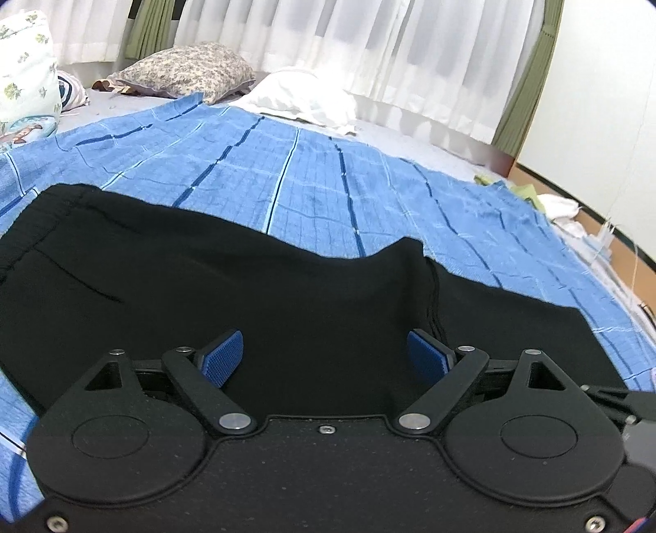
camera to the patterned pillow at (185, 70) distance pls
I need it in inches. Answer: Roughly 34.4 inches from the viewpoint.
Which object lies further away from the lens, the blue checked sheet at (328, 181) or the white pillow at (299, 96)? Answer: I think the white pillow.
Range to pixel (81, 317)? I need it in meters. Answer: 0.142 meters, roughly.
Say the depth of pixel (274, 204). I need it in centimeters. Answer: About 36.3 centimeters.
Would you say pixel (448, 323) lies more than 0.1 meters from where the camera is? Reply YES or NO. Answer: YES
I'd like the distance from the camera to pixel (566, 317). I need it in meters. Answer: Maybe 0.323 meters.
